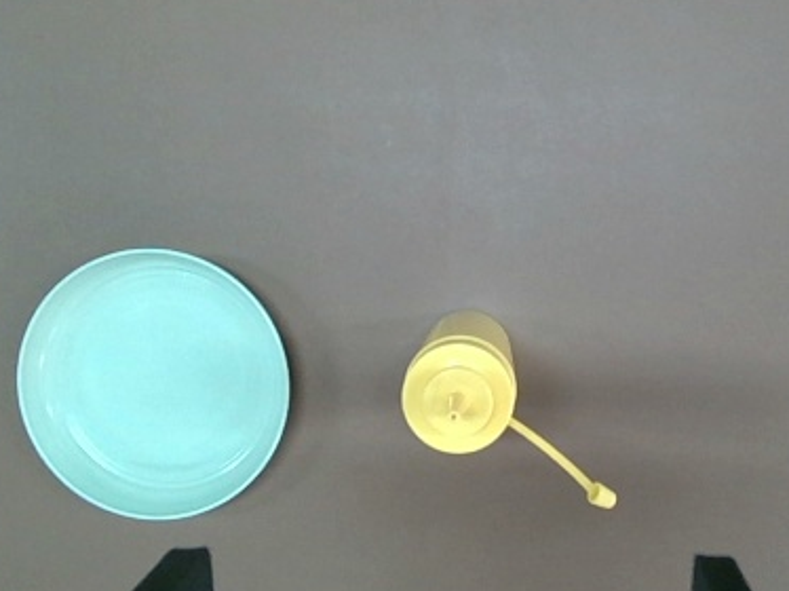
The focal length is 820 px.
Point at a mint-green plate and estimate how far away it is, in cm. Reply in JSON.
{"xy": [155, 364], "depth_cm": 60.2}
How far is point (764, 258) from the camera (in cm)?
59.7
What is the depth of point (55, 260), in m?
0.607
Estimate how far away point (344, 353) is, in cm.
60.7
